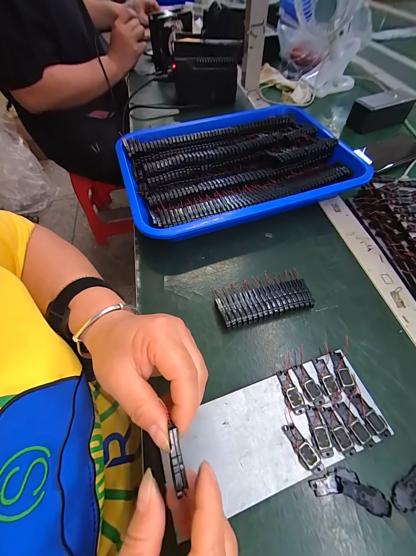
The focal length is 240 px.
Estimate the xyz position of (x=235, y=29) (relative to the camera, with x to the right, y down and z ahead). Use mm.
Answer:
(61, -543, 508)

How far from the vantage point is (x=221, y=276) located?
307 mm

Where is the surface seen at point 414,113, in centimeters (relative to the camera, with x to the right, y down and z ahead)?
(45.4, -36.1, 50.6)

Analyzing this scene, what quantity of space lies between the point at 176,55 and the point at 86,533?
2.459ft

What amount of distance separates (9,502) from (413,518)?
11.46 inches

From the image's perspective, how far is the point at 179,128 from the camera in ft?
1.46

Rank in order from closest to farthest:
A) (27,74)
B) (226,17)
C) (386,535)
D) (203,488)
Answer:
(203,488) → (386,535) → (226,17) → (27,74)

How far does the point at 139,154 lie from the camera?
39.8 cm

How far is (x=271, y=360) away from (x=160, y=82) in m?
0.73

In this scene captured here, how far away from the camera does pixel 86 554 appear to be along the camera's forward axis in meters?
0.18

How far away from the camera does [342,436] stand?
0.685 feet

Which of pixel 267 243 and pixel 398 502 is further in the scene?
pixel 267 243

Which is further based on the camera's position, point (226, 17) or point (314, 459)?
point (226, 17)

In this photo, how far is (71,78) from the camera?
0.69 m

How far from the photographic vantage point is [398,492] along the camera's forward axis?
19.5 centimetres

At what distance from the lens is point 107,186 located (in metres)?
1.54

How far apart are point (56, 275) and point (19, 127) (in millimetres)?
2370

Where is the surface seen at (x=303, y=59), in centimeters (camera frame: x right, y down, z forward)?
(26.2, -59.6, 63.0)

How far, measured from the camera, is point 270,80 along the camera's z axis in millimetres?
635

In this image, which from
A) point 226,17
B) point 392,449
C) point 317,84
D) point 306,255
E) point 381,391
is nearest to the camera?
point 392,449

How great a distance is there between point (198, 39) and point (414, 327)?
0.69 metres

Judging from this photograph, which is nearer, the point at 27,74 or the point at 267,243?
the point at 267,243

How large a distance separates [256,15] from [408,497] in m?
0.84
